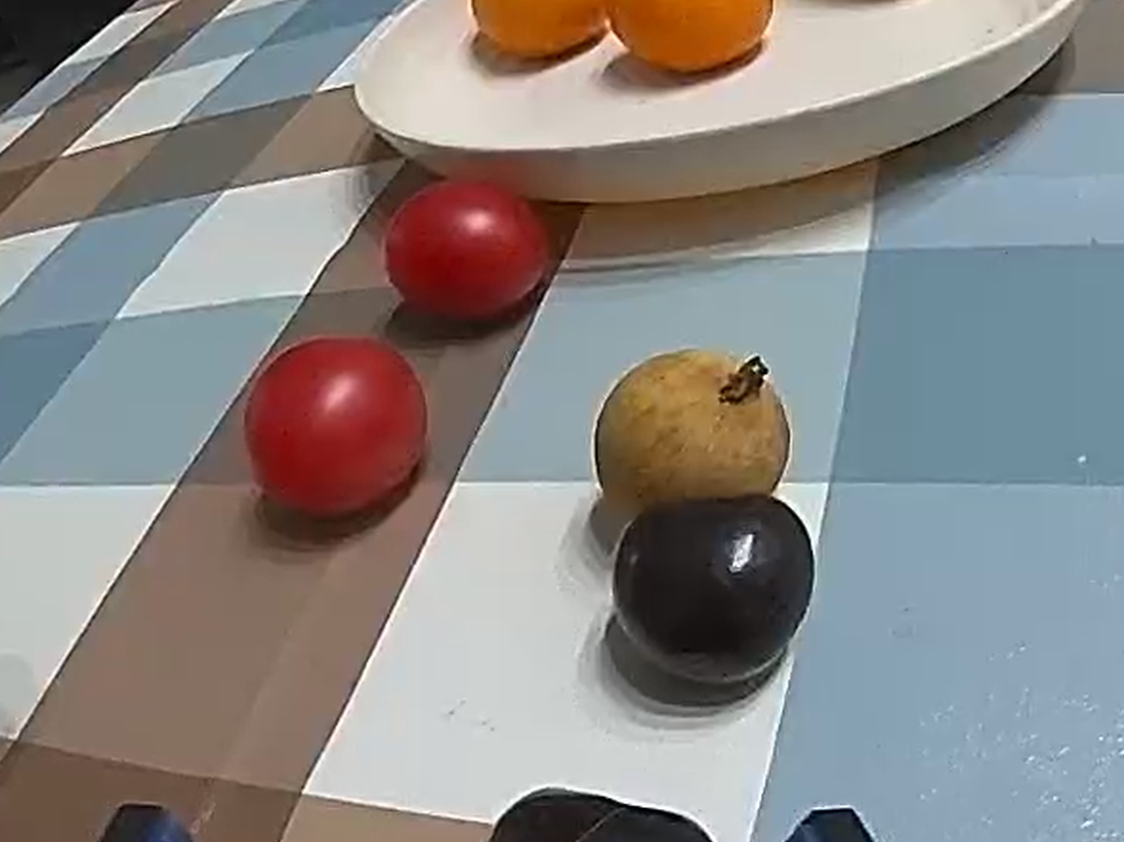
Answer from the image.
### Say which is nearer to the lens: the plate at (834, 44) or the tan fruit at (697, 422).
the tan fruit

### Quick one: is the red fruit at (336, 415) under 1.5 centimeters wide?
nope

### Find the distance between the red fruit at (336, 415) and the camera. In centimetres, please. Roughly is fine.
roughly 20 centimeters

### I want to know how far the red fruit at (336, 415) is from the tan fruit at (697, 422). In centimetres, please. Roughly is fine.
roughly 7 centimeters

